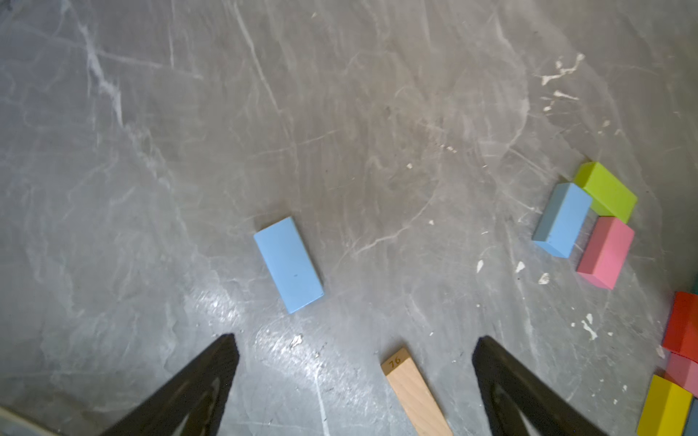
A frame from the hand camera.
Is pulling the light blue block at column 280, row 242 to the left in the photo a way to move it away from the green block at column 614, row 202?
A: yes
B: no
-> A
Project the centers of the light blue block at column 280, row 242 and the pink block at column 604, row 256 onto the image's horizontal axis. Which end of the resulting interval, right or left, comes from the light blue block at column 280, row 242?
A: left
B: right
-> A
